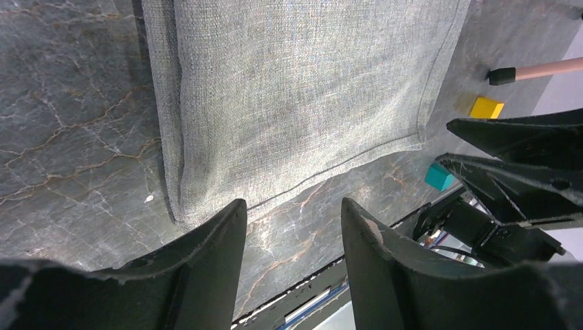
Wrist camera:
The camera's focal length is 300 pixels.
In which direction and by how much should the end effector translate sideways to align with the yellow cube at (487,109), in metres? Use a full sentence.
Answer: Centering the tool tip on the yellow cube at (487,109) calls for a sideways translation of 0.244m right.
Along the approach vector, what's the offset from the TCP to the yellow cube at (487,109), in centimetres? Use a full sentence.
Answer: Projected onto the approach axis, the distance from the fingertips to the yellow cube at (487,109) comes to 20.9cm.
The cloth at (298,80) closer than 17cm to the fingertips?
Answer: Yes
